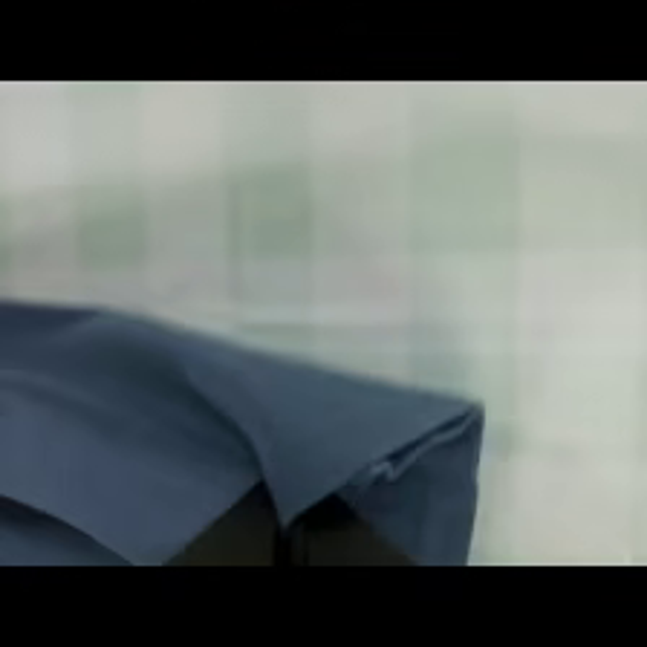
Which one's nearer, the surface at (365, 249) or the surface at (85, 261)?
The surface at (365, 249)
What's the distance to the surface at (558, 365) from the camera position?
0.246 m
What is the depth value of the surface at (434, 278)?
0.258 m
